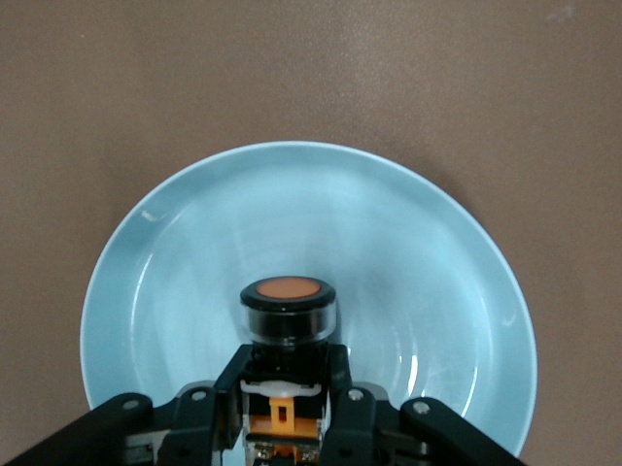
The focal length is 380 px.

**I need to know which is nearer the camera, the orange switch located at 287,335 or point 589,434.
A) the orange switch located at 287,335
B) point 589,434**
A) the orange switch located at 287,335

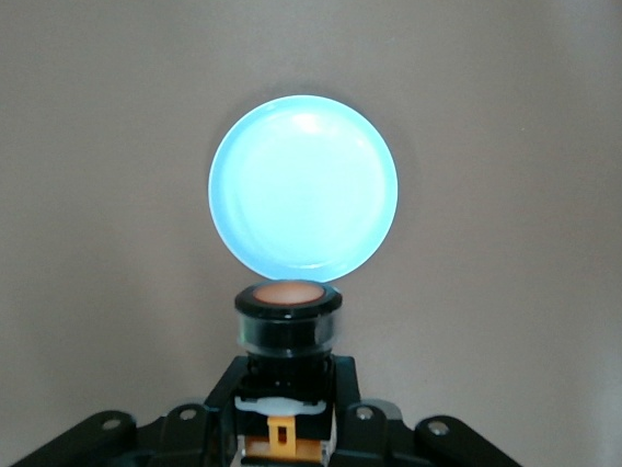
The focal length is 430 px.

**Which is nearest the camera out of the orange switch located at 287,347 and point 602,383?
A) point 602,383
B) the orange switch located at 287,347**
B) the orange switch located at 287,347

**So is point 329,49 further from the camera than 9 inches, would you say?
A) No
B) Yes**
B) Yes

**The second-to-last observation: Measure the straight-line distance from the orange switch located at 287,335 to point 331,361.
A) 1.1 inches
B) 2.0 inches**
A) 1.1 inches

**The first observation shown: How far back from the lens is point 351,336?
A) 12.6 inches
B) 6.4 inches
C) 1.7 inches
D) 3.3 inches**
B) 6.4 inches

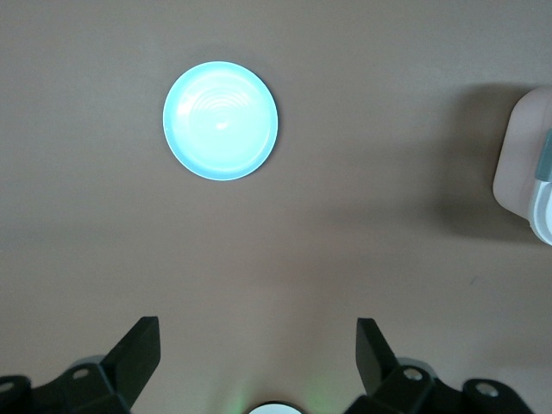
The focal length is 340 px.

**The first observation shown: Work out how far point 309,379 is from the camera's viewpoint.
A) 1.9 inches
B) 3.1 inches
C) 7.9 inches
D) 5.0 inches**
D) 5.0 inches

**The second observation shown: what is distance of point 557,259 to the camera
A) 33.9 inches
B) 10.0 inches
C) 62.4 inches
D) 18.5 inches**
D) 18.5 inches

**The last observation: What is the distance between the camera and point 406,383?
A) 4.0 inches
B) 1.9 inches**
A) 4.0 inches

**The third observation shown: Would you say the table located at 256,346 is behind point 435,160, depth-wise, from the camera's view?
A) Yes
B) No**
A) Yes

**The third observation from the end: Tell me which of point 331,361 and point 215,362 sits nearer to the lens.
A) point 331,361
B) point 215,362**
A) point 331,361

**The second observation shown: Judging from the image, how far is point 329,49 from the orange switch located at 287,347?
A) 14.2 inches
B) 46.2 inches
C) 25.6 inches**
A) 14.2 inches

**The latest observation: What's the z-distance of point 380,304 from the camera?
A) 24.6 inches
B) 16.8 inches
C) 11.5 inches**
A) 24.6 inches

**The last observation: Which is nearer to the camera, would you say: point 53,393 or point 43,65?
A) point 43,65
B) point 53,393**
B) point 53,393

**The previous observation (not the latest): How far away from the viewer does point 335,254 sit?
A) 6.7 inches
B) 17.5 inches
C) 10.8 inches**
B) 17.5 inches

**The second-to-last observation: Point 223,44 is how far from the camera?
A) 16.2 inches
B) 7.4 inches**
A) 16.2 inches

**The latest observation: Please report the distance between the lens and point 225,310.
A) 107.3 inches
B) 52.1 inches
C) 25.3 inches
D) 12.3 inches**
C) 25.3 inches

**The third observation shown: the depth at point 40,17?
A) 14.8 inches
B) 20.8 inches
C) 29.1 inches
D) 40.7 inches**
B) 20.8 inches

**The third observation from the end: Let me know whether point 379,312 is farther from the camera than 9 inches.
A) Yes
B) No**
B) No

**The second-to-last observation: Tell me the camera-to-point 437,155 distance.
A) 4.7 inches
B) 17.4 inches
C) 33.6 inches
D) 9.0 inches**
B) 17.4 inches

